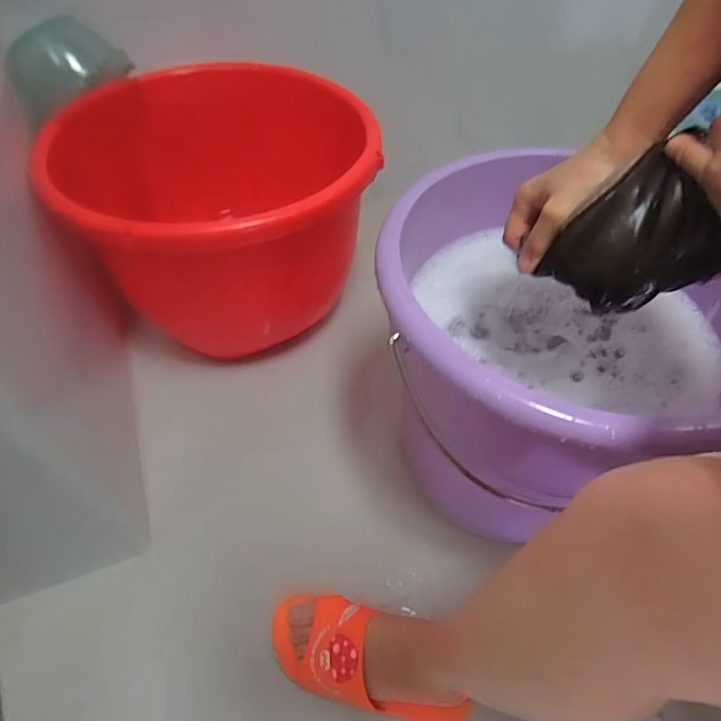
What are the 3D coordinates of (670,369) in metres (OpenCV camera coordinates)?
(0.320, 0.009, 0.491)

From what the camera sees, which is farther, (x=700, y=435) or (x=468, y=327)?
(x=468, y=327)

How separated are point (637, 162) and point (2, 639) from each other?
80.4 centimetres

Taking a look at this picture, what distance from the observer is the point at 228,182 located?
88.3 cm

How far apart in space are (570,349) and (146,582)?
1.911ft

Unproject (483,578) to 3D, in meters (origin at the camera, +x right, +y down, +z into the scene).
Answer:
(0.154, 0.275, 0.599)

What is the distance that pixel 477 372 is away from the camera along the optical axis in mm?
354

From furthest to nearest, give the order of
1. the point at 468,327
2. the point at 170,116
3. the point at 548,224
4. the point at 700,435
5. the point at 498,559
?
the point at 170,116
the point at 498,559
the point at 468,327
the point at 548,224
the point at 700,435

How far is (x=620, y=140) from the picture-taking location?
0.353 meters

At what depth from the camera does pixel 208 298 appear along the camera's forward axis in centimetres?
65.2

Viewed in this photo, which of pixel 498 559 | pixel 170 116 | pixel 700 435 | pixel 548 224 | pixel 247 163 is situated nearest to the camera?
pixel 700 435

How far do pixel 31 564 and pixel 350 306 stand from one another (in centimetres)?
58.6

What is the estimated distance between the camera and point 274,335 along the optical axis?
31.02 inches

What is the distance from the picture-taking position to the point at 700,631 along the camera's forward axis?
0.661ft

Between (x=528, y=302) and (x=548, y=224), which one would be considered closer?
(x=548, y=224)

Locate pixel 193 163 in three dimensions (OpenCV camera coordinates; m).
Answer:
(-0.293, -0.346, 0.837)

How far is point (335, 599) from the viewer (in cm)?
54.6

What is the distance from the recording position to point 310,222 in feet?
1.886

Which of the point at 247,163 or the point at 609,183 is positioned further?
the point at 247,163

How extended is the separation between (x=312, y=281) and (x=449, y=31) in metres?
0.517

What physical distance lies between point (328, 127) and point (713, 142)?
24.24 inches

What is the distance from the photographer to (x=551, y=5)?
0.865 meters

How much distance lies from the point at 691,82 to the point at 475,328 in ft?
0.915
